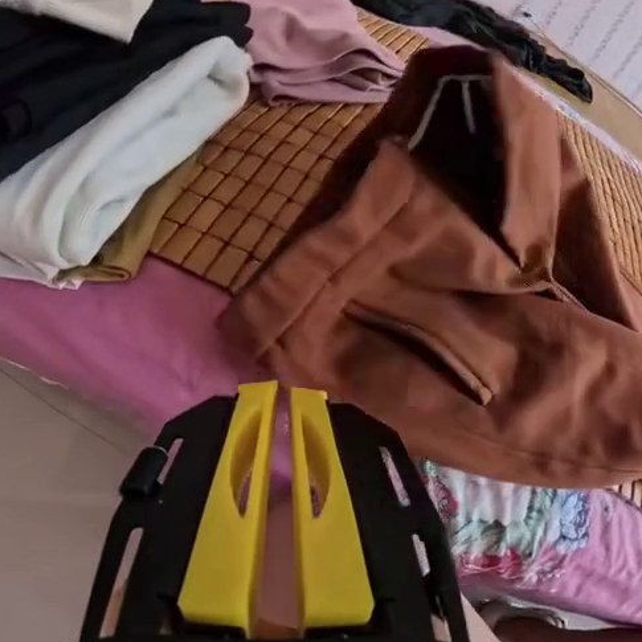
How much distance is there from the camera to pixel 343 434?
0.313 ft

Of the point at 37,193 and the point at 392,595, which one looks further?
the point at 37,193

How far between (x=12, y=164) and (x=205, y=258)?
0.468ft

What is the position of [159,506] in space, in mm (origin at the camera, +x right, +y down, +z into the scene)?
(-35, 39, 69)

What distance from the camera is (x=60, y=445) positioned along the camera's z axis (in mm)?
562

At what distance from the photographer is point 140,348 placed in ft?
0.751

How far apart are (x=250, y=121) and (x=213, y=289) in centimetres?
20.2

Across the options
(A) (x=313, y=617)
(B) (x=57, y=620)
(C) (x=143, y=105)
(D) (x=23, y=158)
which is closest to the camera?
(A) (x=313, y=617)

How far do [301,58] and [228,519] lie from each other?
1.460 feet

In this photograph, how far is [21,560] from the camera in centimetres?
44.8

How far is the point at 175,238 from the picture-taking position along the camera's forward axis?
262mm

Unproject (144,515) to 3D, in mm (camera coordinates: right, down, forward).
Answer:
(-37, 40, 66)

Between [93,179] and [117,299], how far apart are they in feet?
0.311

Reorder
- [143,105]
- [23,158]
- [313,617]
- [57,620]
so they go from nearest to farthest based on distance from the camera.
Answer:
[313,617], [23,158], [143,105], [57,620]

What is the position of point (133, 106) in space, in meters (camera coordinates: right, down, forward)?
(-0.105, -0.130, 0.185)

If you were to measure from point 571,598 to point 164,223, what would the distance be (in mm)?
465

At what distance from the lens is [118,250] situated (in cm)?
23.1

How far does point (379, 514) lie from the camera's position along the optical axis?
0.073 metres

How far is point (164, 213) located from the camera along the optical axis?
27.2 cm

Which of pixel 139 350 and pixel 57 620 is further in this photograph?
pixel 57 620

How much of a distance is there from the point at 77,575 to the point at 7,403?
0.373 metres

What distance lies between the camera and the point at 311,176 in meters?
0.321

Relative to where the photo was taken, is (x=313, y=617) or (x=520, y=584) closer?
(x=313, y=617)
